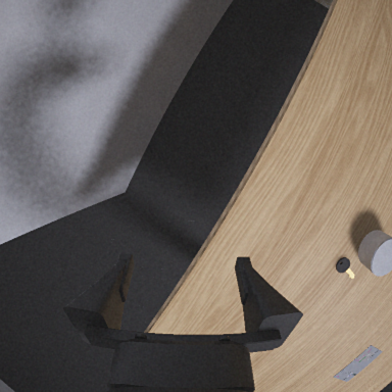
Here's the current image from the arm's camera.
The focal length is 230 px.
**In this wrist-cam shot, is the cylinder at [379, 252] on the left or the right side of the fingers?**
For alignment with the cylinder at [379, 252], the direction of travel is right.

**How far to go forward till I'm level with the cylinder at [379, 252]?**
The axial distance from the jaws to the cylinder at [379, 252] is 3.2 cm.

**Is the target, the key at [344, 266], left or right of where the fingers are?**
To reach the key at [344, 266], the hand has to go right.

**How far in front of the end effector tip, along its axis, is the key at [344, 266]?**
Moving straight along its axis, the tool tip reaches the level of the key at [344, 266] after 5.4 cm.

